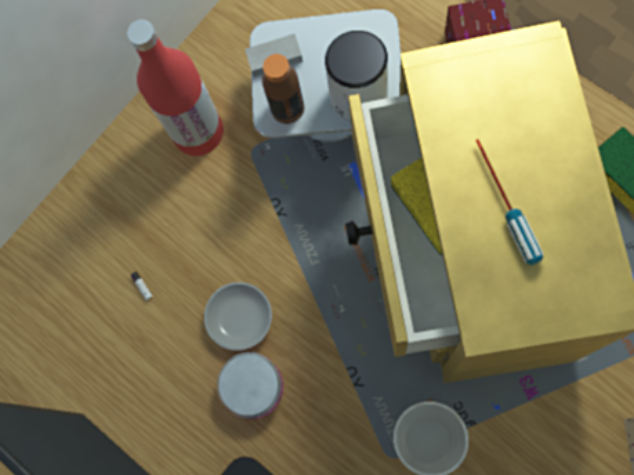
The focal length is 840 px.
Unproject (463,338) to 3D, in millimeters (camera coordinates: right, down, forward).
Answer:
(139, 97, 815)

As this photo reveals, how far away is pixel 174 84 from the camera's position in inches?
39.76

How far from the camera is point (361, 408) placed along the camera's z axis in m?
1.103

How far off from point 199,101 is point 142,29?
16.1 centimetres

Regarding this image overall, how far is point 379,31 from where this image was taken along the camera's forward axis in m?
1.117

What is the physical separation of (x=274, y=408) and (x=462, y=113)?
461 millimetres

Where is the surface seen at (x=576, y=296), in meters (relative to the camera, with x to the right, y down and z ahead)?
(0.245, 0.056, 0.818)

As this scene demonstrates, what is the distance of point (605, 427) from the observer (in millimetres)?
1075

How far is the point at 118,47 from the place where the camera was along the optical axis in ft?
3.683

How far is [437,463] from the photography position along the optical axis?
1059mm

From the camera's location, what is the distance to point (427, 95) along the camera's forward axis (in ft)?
2.887

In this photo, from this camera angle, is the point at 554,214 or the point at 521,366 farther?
the point at 521,366

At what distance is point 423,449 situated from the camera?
3.543 ft

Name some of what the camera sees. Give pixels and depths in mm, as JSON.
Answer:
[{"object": "bowl", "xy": [238, 316], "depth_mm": 1141}, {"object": "screwdriver", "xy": [518, 224], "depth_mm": 822}, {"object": "bottle", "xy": [176, 93], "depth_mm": 1019}]

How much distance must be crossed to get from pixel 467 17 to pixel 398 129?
9.67 inches

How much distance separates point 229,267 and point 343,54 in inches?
13.47
